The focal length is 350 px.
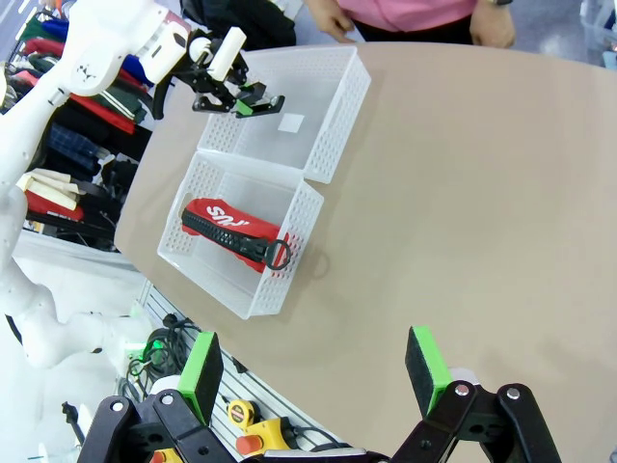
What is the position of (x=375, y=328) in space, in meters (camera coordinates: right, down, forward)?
(0.085, 0.116, 0.431)

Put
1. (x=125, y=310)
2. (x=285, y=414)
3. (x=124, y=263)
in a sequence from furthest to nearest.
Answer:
(x=124, y=263), (x=125, y=310), (x=285, y=414)

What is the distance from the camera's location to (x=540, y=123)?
0.356 m

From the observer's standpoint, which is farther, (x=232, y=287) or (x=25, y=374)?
(x=25, y=374)

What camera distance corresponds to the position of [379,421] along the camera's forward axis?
395mm

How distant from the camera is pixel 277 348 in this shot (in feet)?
1.684

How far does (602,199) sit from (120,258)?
2.605 meters

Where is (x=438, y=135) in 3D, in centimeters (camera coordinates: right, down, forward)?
(17.4, -13.7, 43.9)

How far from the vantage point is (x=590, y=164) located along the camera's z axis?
1.020ft

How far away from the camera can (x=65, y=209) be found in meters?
1.699

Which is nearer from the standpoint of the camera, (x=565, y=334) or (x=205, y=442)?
(x=205, y=442)

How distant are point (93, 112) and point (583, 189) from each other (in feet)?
6.515

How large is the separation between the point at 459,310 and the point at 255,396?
49.3 cm

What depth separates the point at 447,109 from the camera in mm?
437

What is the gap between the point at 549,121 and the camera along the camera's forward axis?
35.0 centimetres

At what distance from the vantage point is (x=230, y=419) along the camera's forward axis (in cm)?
65.3

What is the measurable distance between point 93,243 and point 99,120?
1.270 meters
